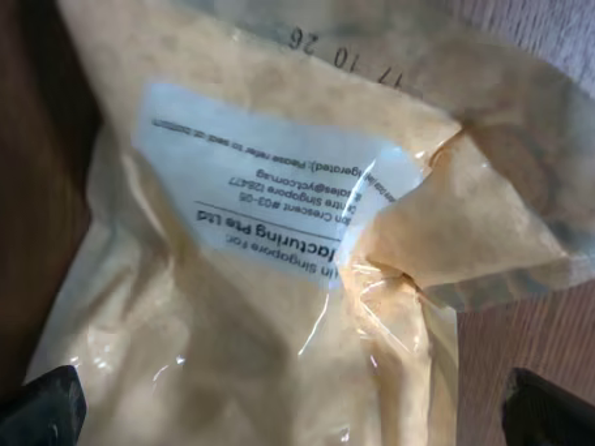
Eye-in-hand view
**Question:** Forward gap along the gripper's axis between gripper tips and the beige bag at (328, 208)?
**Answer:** 7 mm

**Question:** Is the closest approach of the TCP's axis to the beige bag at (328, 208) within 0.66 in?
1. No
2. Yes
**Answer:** 1. No

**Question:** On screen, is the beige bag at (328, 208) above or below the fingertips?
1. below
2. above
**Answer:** 2. above

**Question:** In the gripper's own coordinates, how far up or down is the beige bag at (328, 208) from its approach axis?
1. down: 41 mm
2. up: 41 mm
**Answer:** 2. up: 41 mm

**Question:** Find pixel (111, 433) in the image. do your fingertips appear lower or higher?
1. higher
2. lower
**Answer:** 1. higher

